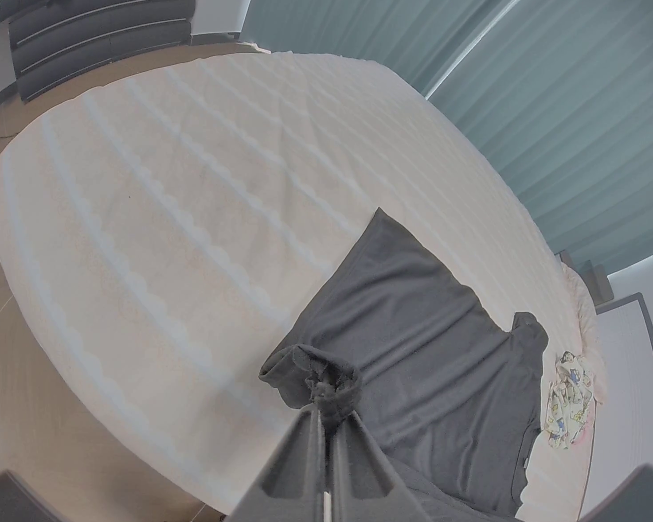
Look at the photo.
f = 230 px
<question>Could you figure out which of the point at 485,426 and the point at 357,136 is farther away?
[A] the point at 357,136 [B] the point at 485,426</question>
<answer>A</answer>
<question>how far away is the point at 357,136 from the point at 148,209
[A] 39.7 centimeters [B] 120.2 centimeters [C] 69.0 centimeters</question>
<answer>A</answer>
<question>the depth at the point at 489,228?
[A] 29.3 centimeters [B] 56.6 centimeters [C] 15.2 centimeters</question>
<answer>B</answer>
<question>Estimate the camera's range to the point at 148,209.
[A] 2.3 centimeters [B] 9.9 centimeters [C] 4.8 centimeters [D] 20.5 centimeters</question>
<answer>D</answer>
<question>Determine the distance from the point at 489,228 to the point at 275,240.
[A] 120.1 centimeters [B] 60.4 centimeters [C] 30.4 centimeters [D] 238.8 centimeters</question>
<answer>B</answer>
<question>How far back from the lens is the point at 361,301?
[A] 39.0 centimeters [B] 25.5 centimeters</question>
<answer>B</answer>
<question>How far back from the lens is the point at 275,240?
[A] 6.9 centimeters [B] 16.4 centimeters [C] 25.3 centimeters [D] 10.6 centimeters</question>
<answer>C</answer>
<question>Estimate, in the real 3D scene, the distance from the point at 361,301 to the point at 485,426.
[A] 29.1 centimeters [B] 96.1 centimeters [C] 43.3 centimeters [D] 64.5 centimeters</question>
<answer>A</answer>
